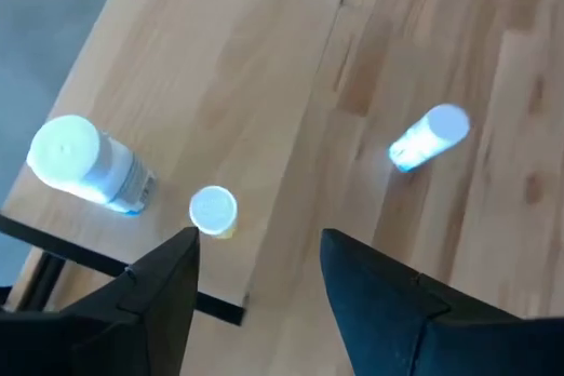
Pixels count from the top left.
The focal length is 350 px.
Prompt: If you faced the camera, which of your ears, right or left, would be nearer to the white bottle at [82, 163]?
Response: right

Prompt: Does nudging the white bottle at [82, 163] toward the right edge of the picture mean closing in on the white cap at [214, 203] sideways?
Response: yes

